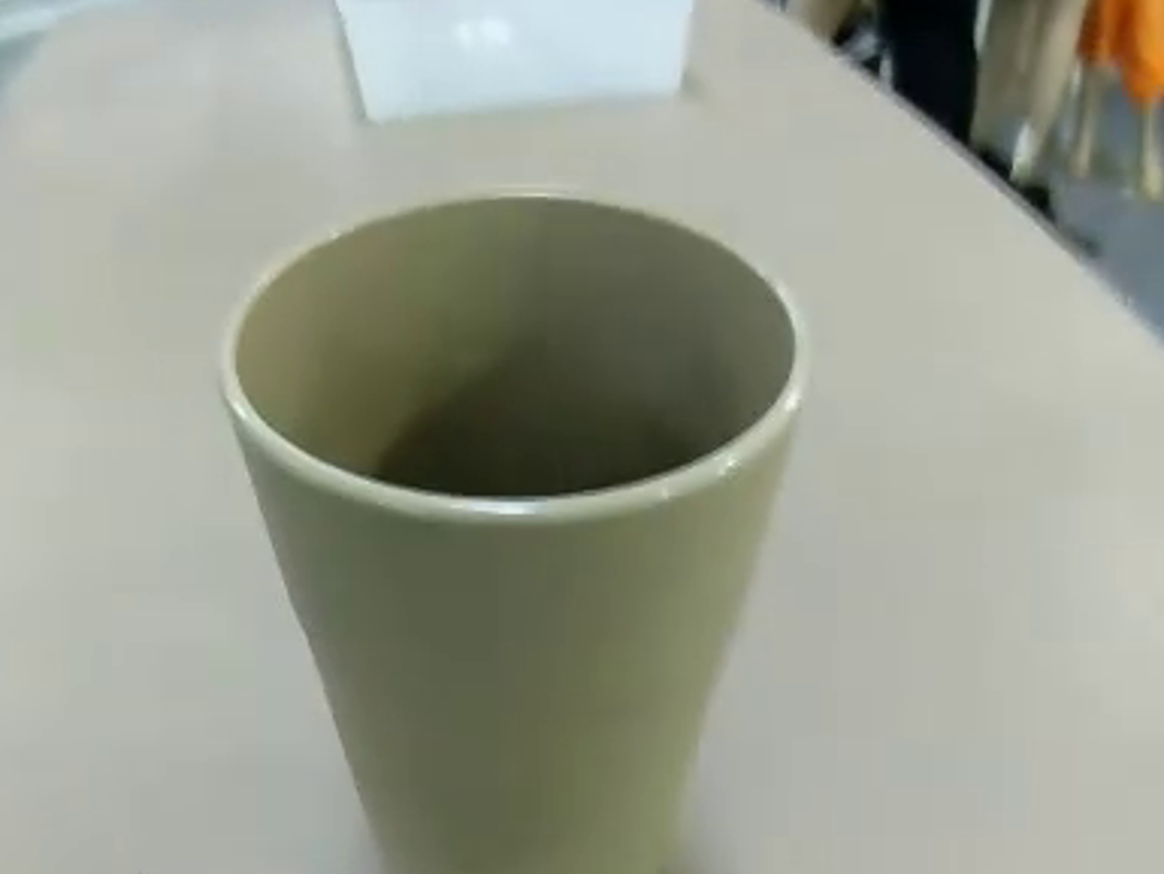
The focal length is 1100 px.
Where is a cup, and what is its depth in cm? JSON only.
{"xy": [518, 579], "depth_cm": 13.9}
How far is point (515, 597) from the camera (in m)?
0.14
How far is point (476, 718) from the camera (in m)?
0.16
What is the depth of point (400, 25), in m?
0.55
